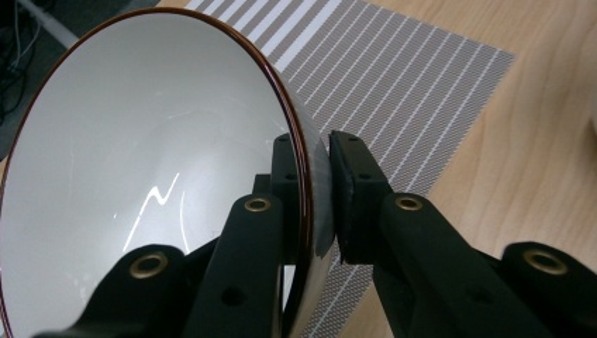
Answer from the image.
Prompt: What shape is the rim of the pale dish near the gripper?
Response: The rim is round, and looks like an oval from this angle.

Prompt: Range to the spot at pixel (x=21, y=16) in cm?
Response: 150.9cm

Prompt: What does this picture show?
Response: A black gripper is closed on the edge of a white, brown-rimmed dish above a striped mat on a wooden table.

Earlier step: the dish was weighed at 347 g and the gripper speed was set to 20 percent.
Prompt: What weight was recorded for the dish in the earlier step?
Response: 347 g

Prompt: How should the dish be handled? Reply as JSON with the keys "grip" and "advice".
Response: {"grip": "pinch the edge between the two fingers", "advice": "hold firmly but gently, keep it steady and avoid knocking it on the table"}

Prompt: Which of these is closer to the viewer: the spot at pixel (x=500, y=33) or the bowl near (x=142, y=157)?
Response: the bowl near (x=142, y=157)

